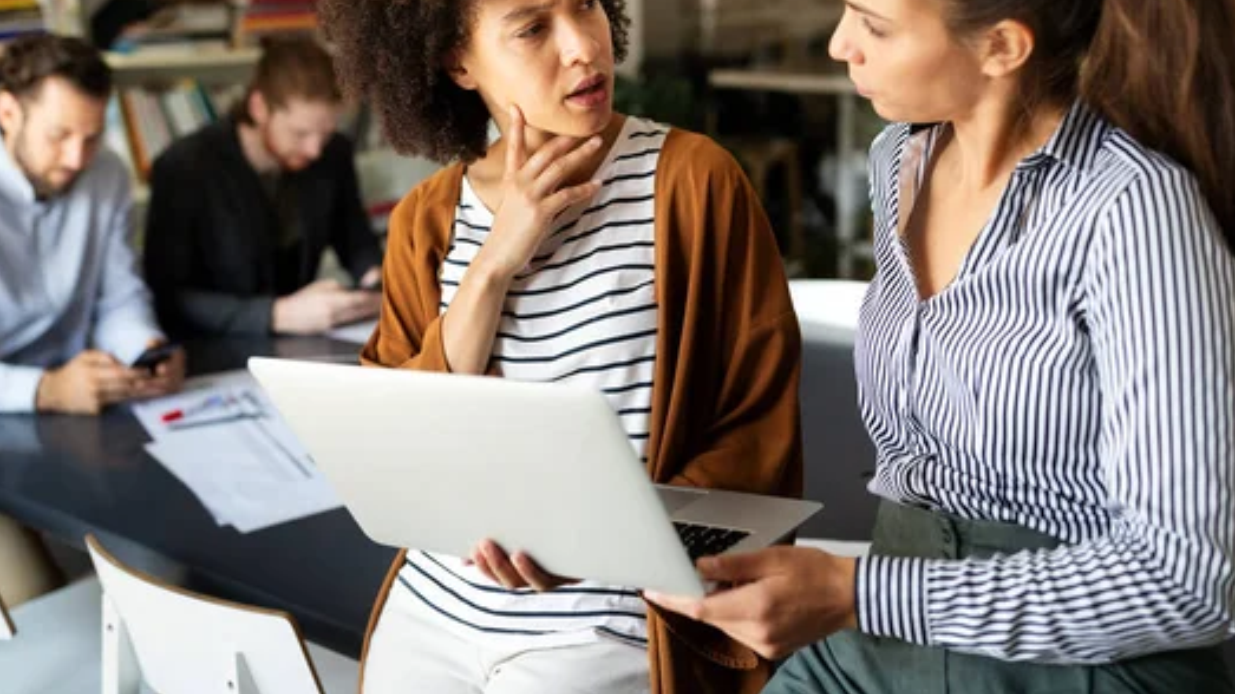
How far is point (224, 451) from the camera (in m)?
2.123
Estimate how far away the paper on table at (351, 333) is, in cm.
279.5
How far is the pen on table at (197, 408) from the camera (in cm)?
234.4
